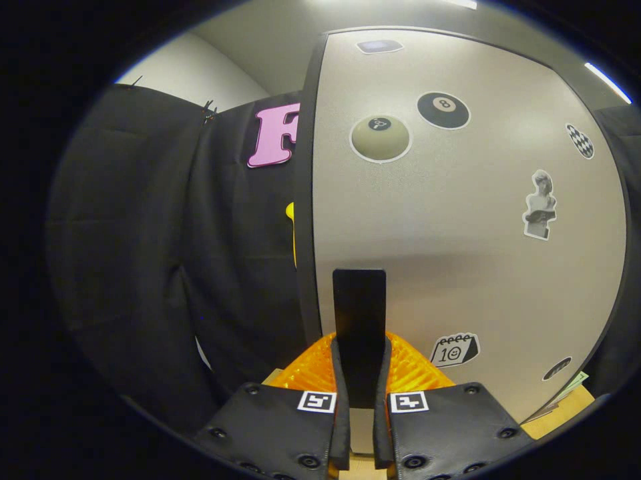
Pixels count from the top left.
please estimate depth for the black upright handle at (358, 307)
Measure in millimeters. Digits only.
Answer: 115
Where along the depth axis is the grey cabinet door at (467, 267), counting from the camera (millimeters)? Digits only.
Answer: 134
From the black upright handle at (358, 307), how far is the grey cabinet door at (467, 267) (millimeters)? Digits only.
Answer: 94
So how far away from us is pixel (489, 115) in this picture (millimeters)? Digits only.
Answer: 118
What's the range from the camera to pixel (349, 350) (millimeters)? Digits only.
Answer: 115
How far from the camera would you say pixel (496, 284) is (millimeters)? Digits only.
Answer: 127
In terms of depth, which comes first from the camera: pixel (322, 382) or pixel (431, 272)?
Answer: pixel (322, 382)
